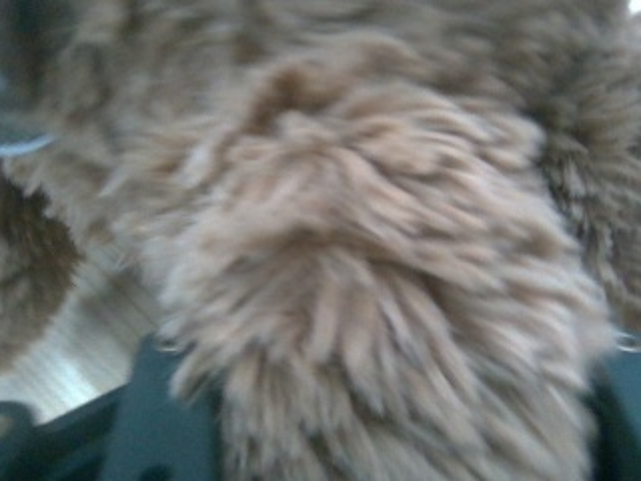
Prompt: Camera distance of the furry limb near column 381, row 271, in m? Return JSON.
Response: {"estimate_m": 0.066}

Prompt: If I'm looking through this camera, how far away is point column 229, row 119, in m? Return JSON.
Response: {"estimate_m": 0.079}

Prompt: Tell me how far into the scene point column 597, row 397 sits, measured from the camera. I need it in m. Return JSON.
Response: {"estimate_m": 0.065}

